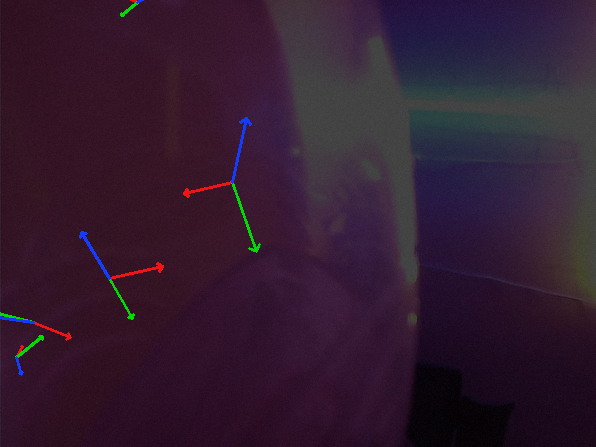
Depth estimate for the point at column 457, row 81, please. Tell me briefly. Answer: Estimated at 1.60 m.
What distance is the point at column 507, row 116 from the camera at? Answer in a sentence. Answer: Its depth is about 1.56 m.
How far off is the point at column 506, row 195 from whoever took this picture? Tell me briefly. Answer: Depth: 1.58 m.
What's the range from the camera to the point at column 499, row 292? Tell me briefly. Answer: 1.61 m or so.
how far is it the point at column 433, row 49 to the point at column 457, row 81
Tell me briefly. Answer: Around 0.15 m.
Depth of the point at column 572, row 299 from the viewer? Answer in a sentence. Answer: The point at column 572, row 299 sits about 1.53 m away.
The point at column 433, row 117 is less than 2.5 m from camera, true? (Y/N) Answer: Y
